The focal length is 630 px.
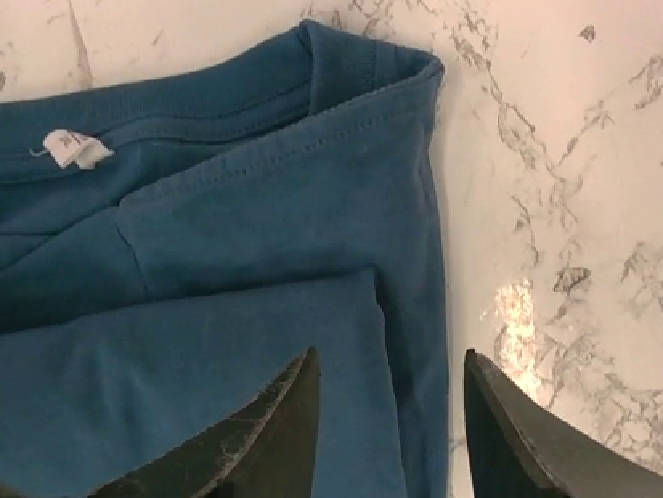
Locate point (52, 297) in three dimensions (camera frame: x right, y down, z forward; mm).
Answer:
(-90, 16, 212)

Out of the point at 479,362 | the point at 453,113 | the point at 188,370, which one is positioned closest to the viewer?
the point at 479,362

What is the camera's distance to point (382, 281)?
197 millimetres

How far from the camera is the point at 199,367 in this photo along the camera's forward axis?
188 millimetres

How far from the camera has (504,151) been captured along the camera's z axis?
209mm

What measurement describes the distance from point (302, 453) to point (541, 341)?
12.1 cm

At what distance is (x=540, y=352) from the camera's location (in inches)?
8.20

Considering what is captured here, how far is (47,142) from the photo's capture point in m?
0.207

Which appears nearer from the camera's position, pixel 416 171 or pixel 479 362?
pixel 479 362

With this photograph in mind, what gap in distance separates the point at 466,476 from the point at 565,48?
0.150 meters

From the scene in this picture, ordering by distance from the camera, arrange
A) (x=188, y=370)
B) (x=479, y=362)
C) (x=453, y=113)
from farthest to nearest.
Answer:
1. (x=453, y=113)
2. (x=188, y=370)
3. (x=479, y=362)

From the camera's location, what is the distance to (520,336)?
209mm

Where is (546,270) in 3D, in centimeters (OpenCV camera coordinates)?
(7.3, 0.7, 20.7)

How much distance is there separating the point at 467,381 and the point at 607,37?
0.137m

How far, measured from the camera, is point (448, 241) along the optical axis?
21.2cm

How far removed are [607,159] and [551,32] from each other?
0.046 meters

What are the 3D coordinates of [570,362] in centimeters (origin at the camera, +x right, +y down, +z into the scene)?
(8.2, 3.9, 20.7)

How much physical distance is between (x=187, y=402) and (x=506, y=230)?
4.55 inches

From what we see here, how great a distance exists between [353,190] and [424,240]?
28 mm

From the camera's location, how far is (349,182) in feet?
0.637

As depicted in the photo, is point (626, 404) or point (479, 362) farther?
point (626, 404)

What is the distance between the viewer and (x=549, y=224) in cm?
20.7
